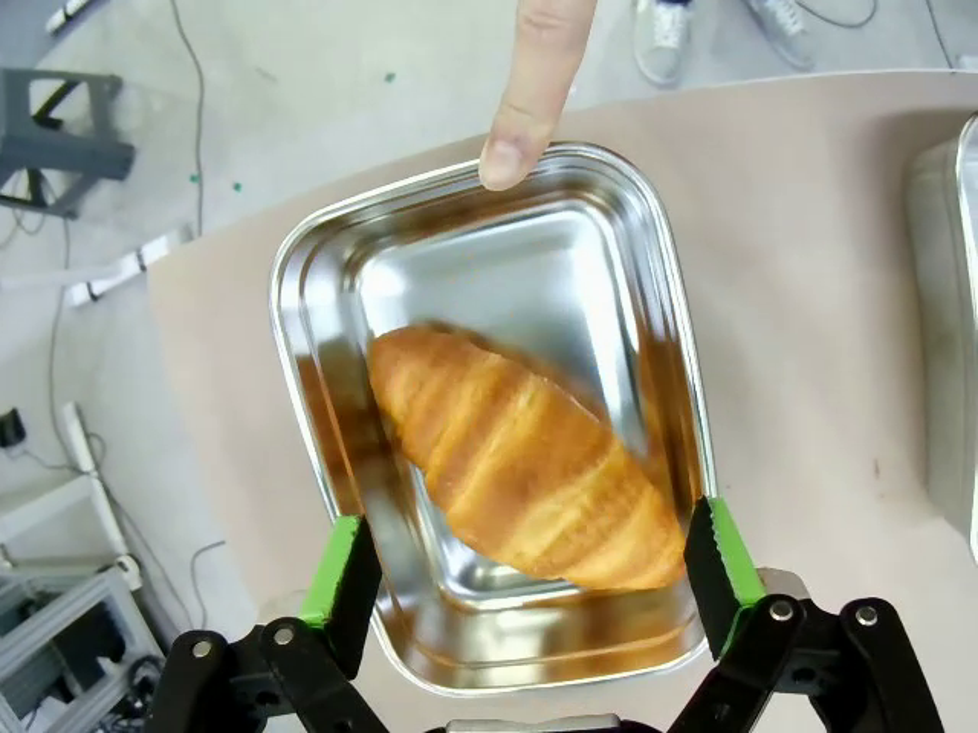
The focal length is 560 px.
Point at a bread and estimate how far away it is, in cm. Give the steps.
Location: (535, 481)
Opposite edges: (463, 539), (572, 399)
Size in the image = sqrt((572 - 463)^2 + (539 - 399)^2) = 177 px
Real size: about 6.2 cm
Distance from the camera = focal length * real size / size in the image = 560 * 6.2 / 177 = 19.6 cm
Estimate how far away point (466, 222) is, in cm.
19.9
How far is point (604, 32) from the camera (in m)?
0.98
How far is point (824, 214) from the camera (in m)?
0.19
